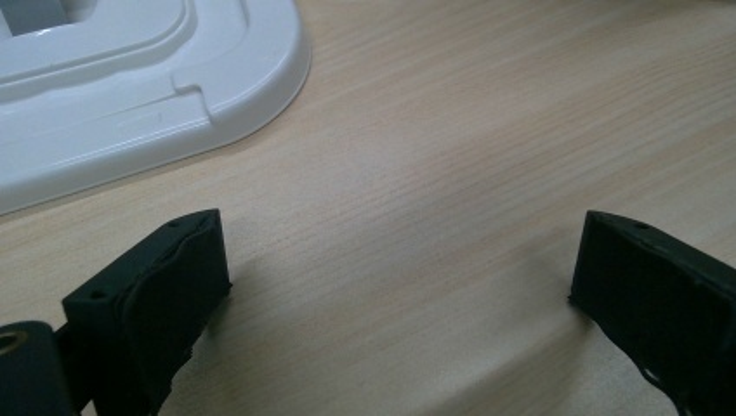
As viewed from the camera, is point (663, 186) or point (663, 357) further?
point (663, 186)

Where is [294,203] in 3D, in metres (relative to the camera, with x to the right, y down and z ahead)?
(-0.022, -0.001, 0.114)

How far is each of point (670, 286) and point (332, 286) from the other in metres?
0.074

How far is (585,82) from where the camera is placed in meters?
0.135

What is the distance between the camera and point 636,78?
136 millimetres

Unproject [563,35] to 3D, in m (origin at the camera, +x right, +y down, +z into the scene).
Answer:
(0.076, -0.067, 0.145)

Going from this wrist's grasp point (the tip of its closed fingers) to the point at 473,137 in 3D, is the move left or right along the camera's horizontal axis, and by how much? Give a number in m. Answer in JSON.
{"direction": "right", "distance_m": 0.025}

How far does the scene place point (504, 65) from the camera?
5.45 inches

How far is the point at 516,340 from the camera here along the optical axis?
99 mm

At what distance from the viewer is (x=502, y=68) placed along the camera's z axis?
5.42 inches

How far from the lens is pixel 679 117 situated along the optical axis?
129 mm

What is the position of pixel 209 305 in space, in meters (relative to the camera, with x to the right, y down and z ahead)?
(-0.034, 0.021, 0.081)

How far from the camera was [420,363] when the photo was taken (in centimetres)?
9.6

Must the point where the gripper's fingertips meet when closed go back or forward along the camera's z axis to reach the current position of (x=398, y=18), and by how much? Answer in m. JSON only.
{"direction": "forward", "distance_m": 0.034}

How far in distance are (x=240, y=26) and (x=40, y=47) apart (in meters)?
0.064

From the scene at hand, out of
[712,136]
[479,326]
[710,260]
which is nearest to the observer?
[710,260]

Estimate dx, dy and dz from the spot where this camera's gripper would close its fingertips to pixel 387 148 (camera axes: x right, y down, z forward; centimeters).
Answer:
(-0.3, -2.7, 0.9)

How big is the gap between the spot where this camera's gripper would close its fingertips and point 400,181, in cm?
1.6

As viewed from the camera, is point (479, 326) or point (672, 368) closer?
point (672, 368)

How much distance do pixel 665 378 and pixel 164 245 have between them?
95mm

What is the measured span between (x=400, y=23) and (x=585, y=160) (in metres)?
0.085

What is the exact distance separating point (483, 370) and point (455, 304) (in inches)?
0.69

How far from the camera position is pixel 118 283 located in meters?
0.060

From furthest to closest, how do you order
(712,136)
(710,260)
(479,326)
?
(712,136)
(479,326)
(710,260)

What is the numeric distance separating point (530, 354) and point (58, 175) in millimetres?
140

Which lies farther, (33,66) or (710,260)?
(33,66)

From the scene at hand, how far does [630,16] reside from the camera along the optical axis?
0.150m
